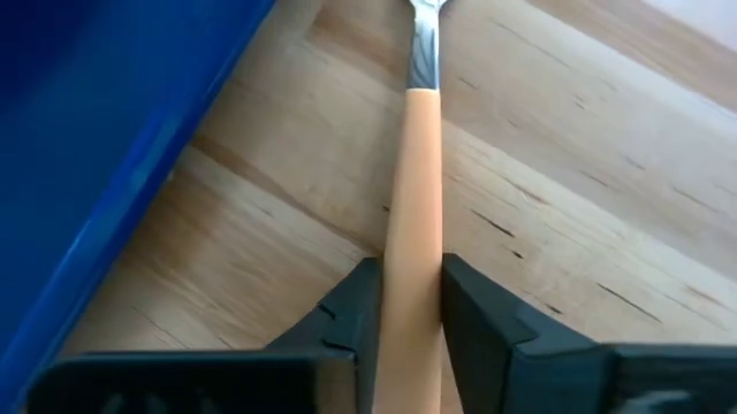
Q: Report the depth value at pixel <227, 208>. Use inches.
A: Roughly 4.4 inches.
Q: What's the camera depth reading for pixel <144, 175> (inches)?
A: 3.6 inches.
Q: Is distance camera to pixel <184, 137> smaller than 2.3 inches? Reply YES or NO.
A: NO
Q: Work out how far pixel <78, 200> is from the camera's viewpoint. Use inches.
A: The camera is 4.4 inches from pixel <78, 200>.
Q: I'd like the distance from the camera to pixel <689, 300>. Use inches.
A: Depth: 4.2 inches.
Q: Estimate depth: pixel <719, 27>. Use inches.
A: Around 4.2 inches.
